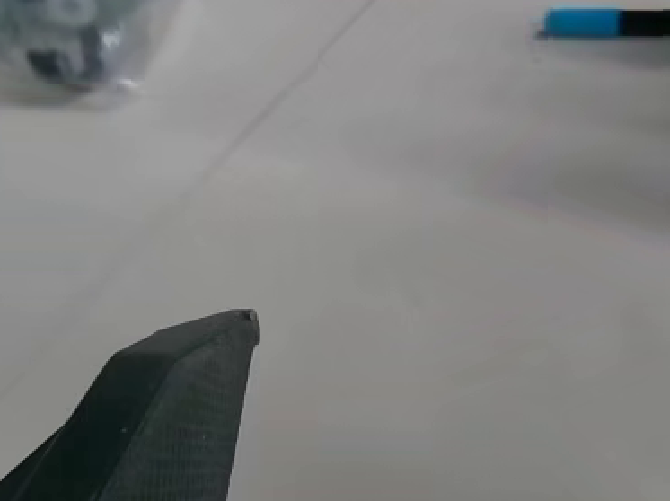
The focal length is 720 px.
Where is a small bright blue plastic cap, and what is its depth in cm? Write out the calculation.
Pixel: (563, 22)
Edge pixels: (545, 23), (618, 23)
Size in pixels = 618 − 545 = 73 px
Real size ≈ 3.4 cm
Depth = focal length × real size ÷ size in pixels = 720 × 3.4 ÷ 73 = 33.5 cm
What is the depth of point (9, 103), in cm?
36.6
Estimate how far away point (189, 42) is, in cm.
38.4
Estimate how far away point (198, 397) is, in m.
0.08
